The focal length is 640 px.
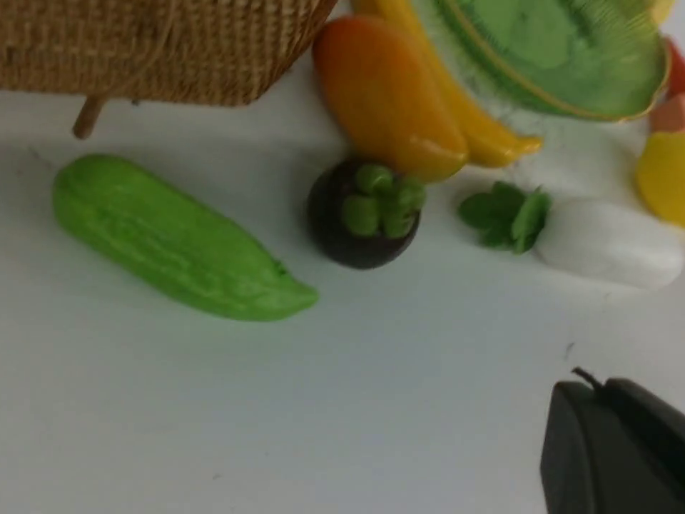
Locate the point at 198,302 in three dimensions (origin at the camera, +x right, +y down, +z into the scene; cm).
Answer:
(-6.8, 2.1, 30.3)

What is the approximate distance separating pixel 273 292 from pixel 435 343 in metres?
0.130

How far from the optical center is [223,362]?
32.4 centimetres

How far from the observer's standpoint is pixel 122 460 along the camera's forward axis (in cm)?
28.6

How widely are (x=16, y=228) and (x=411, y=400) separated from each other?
0.737ft

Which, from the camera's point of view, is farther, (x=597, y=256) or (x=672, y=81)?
(x=672, y=81)

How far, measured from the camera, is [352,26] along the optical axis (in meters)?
0.377

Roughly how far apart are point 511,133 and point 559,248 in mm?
84

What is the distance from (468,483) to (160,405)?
182mm

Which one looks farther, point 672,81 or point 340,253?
point 672,81

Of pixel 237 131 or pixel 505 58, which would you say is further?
pixel 505 58

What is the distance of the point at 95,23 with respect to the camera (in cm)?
27.5

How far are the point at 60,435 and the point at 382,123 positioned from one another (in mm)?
230

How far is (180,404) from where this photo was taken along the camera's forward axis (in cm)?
30.6

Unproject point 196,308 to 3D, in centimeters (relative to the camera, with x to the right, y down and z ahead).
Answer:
(-7.0, 2.5, 30.9)

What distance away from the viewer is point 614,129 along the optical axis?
1.820 ft

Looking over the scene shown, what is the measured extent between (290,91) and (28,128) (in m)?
0.155

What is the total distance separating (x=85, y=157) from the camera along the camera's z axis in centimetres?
29.3

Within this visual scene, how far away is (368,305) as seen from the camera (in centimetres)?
38.0

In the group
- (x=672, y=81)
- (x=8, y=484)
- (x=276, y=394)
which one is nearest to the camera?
(x=8, y=484)

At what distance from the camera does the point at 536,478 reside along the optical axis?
1.298 ft

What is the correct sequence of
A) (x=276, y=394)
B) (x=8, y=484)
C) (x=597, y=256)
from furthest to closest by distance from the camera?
(x=597, y=256)
(x=276, y=394)
(x=8, y=484)

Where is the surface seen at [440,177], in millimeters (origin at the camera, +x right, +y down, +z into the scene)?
(59, -48, 385)
